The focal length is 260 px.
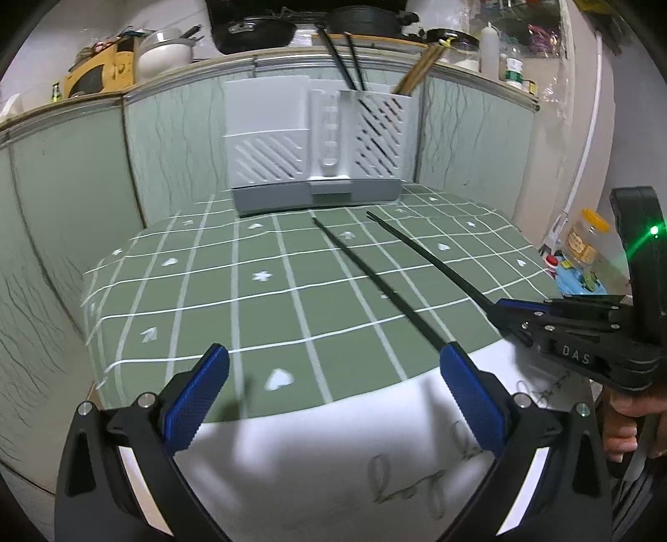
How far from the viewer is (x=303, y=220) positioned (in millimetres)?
306

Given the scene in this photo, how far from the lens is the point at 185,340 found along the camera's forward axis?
0.514 ft

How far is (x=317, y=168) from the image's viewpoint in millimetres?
313

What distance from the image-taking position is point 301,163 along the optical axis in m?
0.299

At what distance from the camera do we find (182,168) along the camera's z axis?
62.3 cm

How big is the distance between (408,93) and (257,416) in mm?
371

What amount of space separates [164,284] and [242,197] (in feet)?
0.500

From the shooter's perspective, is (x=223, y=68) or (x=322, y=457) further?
(x=223, y=68)

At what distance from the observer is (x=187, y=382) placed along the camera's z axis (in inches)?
3.02

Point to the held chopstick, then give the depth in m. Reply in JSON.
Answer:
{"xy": [429, 254], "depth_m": 0.253}

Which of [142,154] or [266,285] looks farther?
[142,154]

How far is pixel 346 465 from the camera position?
100 millimetres

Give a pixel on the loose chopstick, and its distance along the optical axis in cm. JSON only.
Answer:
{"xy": [367, 274], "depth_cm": 22.3}

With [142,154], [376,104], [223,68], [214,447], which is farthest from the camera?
[142,154]

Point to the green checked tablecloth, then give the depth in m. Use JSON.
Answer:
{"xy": [208, 300], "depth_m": 0.190}

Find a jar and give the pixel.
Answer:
(584,239)

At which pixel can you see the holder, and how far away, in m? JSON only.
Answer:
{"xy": [313, 146], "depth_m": 0.292}

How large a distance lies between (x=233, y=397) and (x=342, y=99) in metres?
0.321

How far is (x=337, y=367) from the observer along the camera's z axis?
150 mm

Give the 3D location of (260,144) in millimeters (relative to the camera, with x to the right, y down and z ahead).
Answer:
(-88, -160, 273)

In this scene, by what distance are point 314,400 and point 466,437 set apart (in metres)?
0.091

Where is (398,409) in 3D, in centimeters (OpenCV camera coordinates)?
(3.7, 7.5, 12.8)
